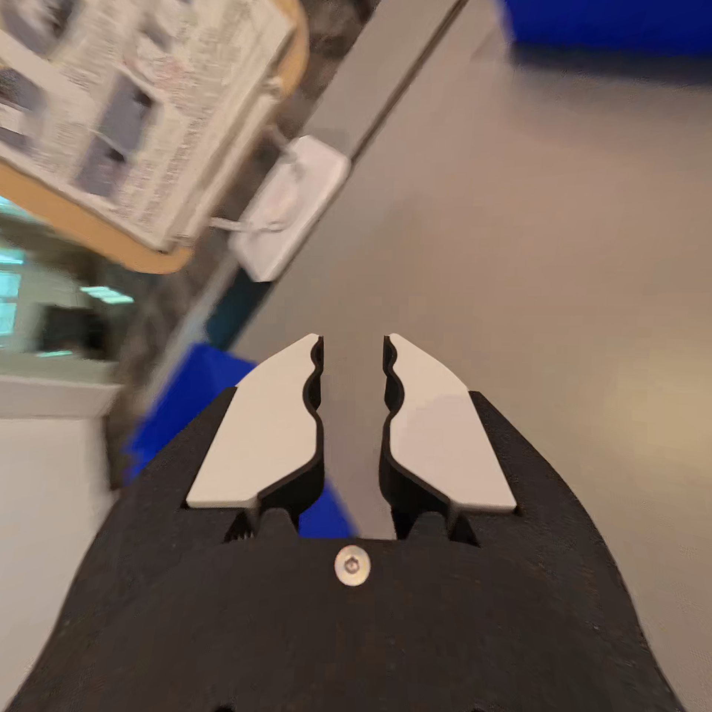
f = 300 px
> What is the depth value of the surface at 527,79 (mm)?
303 mm
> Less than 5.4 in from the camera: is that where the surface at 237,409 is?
yes
